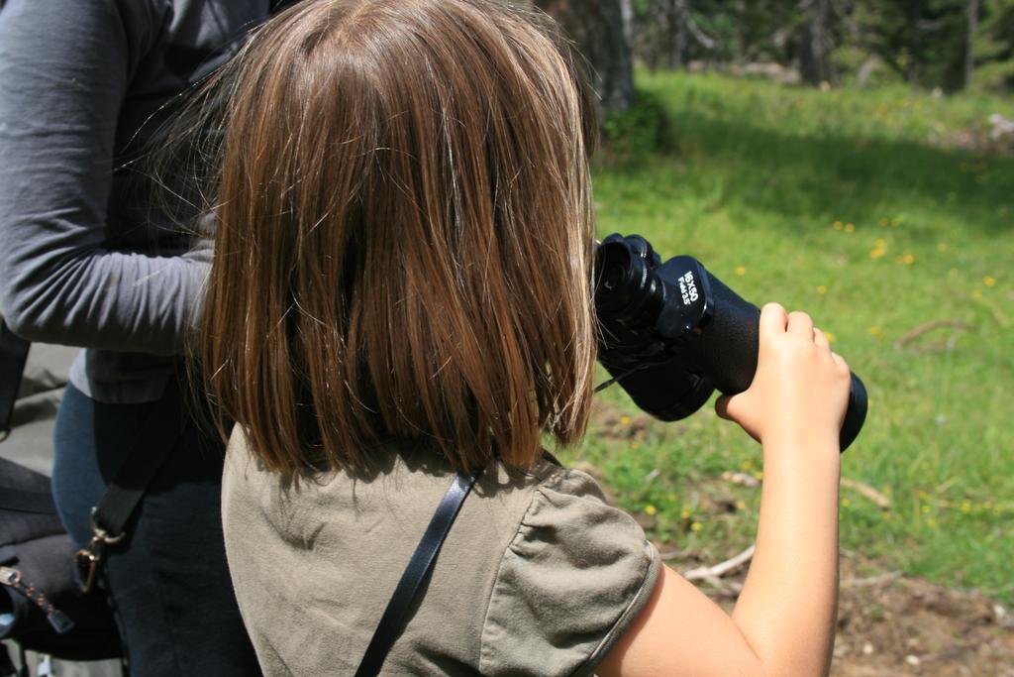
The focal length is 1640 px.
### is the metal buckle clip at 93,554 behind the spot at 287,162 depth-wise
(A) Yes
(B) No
A

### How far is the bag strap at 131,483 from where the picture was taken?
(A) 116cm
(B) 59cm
A

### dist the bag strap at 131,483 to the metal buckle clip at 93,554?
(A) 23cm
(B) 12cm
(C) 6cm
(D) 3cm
C

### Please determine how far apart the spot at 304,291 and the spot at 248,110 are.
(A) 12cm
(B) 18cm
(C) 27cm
A

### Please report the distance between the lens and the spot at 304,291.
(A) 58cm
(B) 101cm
B

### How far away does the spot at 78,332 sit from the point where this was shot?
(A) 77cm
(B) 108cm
B

